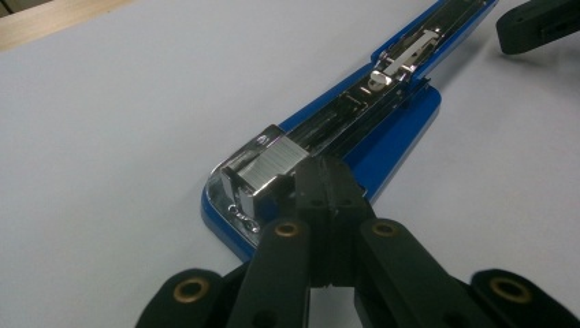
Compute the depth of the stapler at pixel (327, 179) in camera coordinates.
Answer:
8.4 cm
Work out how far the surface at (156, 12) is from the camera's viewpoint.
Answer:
22.1 cm
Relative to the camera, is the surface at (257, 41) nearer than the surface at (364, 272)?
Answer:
no
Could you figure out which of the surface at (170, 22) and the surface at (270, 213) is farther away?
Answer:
the surface at (170, 22)
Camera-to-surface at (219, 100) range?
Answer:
16.8 cm
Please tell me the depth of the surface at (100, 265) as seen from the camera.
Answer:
11.3 cm
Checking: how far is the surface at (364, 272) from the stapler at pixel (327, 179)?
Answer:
2.7 cm
